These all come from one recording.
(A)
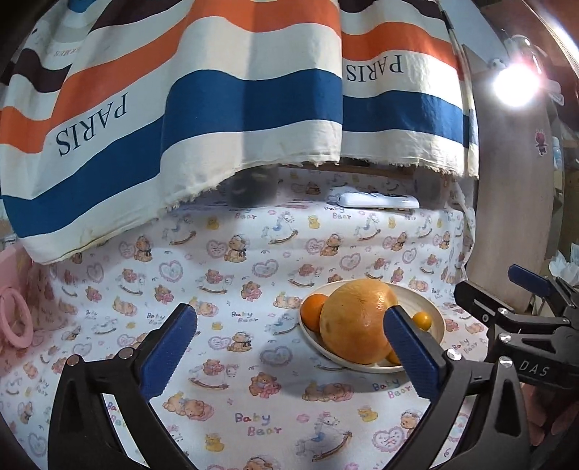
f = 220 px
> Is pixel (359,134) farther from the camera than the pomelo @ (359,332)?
yes
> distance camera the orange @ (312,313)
24.1 cm
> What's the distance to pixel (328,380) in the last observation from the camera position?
18.7 cm
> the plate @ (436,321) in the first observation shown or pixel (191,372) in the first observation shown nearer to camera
pixel (191,372) in the first observation shown
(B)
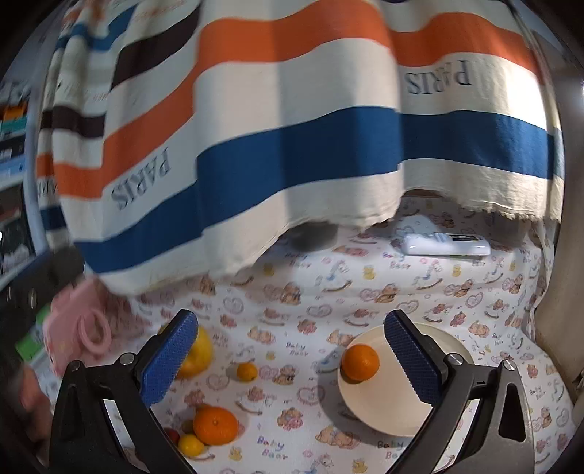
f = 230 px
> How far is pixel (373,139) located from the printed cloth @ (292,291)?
21.4 cm
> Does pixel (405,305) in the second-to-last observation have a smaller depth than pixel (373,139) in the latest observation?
no
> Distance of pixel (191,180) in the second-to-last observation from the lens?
16.5 cm
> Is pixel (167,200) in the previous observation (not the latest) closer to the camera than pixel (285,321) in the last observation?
yes
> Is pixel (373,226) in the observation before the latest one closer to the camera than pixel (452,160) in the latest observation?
no
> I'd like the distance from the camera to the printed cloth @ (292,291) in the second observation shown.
30.0 cm
